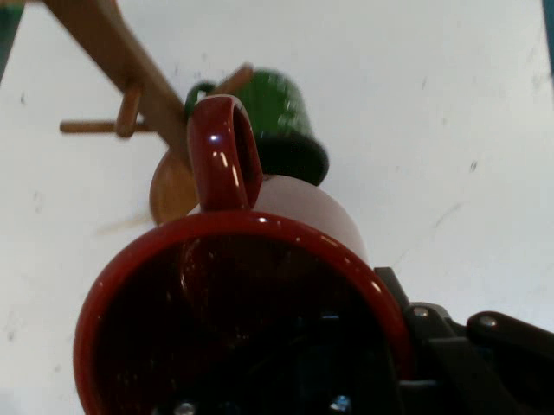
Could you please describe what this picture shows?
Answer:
A dark red mug is seen close up in front of a wooden mug rack with a green mug behind it, all above a white surface, with black gripper parts at the lower right.
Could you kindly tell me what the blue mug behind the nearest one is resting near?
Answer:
The mug behind the nearest one is actually green, and it is by the wooden rack.
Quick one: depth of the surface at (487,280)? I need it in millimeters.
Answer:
413
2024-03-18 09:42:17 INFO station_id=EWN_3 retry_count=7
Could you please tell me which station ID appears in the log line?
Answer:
EWN_3
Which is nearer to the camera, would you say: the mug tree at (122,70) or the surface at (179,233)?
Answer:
surface at (179,233)
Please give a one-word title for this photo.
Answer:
Mugs
